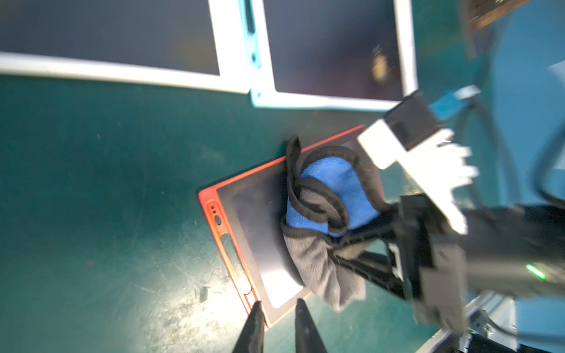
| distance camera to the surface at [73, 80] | 13.1 centimetres |
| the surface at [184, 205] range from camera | 16.2 centimetres |
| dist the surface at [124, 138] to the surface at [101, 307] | 11.3 centimetres |
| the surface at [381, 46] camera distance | 26.9 centimetres |
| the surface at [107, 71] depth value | 13.8 centimetres |
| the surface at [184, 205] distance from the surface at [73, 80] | 10.5 centimetres |
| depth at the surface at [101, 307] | 13.8 centimetres |
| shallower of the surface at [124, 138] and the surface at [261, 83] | The surface at [124, 138] |
